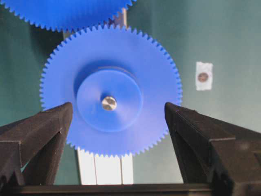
Is the shaft at (108, 103) nearer to the camera than pixel (216, 60), or the other way round?
Answer: The shaft at (108, 103)
Is the small gear at (111, 91) nearer to the camera than pixel (134, 174), or the other way round?
Answer: The small gear at (111, 91)
Is pixel (244, 187) nearer to the camera than pixel (53, 59), or the other way round?
Answer: Pixel (244, 187)
Is pixel (51, 137) nearer to the camera than pixel (141, 71), or the other way round?
Answer: Pixel (51, 137)
Any idea how far the shaft at (108, 103) is from the small gear at (111, 91)?
Answer: 1.0 centimetres
what is distance of pixel (154, 180) to the camera
Answer: 34.7 centimetres
